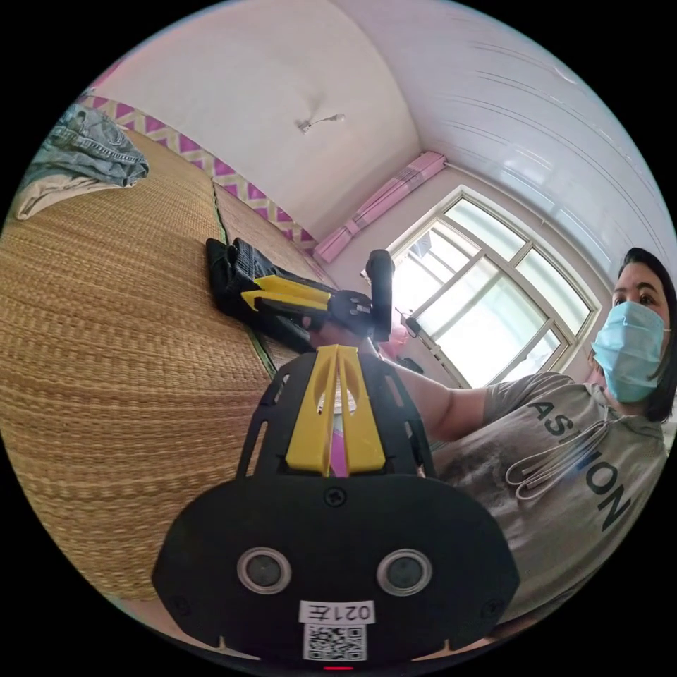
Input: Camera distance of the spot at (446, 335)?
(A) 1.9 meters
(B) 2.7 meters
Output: B
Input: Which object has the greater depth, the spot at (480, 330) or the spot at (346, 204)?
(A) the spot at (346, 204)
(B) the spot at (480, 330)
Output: A
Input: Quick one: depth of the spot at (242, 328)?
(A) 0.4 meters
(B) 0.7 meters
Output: A
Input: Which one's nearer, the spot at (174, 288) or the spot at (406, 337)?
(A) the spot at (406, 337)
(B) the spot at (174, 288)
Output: B
